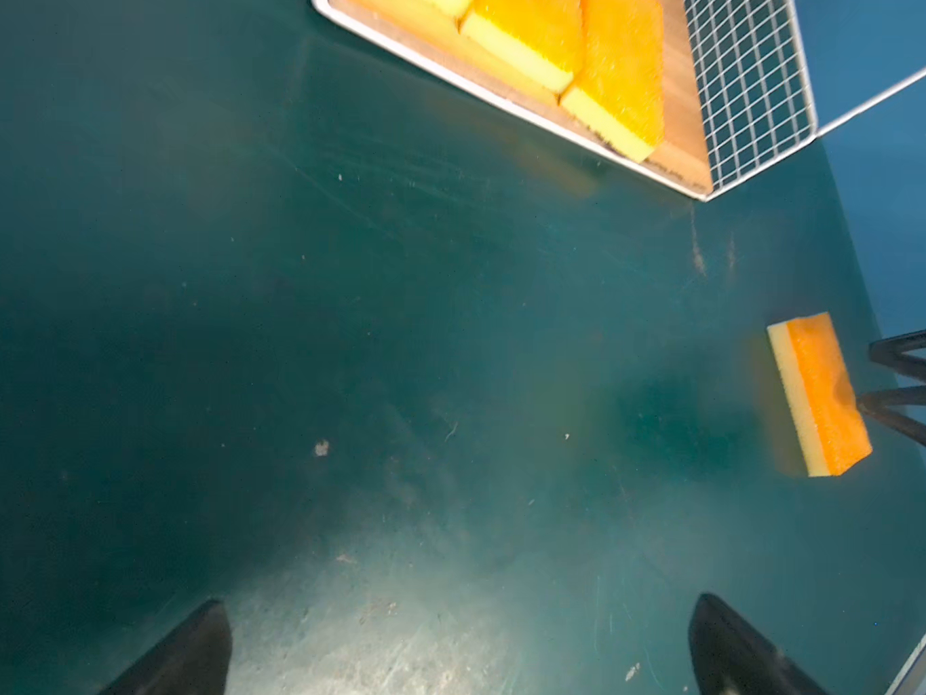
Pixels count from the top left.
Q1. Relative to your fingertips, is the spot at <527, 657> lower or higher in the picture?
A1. Lower

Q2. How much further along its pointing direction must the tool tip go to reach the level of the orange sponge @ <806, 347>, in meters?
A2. 0.249m

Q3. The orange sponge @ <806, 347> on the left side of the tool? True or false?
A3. False

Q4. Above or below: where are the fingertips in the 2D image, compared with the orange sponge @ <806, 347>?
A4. Below

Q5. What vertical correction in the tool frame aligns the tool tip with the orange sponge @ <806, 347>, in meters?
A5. 0.082m down

